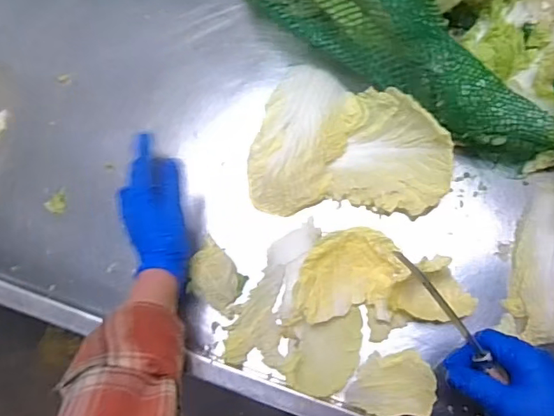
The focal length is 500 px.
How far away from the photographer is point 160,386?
431mm

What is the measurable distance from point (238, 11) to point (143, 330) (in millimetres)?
413

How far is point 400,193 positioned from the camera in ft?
1.81

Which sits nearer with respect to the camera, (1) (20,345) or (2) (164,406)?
(2) (164,406)

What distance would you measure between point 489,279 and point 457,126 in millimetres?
176

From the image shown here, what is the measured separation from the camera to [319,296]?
0.54m

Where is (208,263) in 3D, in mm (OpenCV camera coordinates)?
(-73, 61, 563)

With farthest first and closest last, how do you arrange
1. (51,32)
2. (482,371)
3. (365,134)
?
(51,32)
(365,134)
(482,371)

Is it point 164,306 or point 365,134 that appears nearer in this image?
point 164,306

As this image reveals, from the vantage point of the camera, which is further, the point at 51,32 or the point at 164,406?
the point at 51,32

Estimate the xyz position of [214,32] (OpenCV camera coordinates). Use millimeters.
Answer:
(-76, -222, 660)

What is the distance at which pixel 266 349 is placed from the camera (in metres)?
0.56

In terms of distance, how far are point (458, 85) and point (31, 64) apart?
516 mm

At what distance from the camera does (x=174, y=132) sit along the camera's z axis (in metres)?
0.64

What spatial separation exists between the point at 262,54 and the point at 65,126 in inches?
10.12

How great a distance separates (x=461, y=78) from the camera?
50.7 centimetres

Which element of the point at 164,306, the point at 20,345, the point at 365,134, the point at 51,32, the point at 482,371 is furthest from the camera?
the point at 20,345

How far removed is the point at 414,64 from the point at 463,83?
55mm

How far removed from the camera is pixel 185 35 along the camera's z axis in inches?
26.15

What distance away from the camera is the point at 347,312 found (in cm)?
54.2

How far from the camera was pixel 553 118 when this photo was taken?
20.43 inches

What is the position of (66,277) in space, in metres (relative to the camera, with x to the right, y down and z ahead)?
(-0.238, 0.080, 0.613)

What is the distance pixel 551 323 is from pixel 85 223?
540mm
